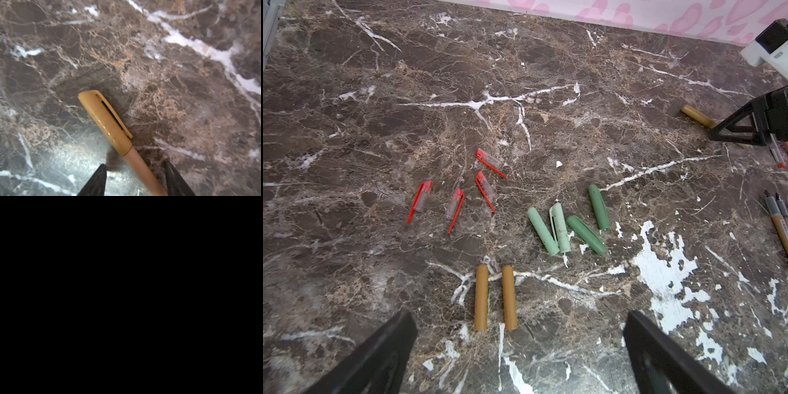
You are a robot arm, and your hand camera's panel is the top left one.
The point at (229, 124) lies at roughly 0.09 metres from the camera.
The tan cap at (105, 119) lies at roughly 0.09 metres from the camera.
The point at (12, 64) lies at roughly 0.11 metres from the camera.
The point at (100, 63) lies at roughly 0.10 metres from the camera.
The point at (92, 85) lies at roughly 0.10 metres from the camera.
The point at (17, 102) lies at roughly 0.11 metres from the camera.
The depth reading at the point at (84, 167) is 0.11 metres.
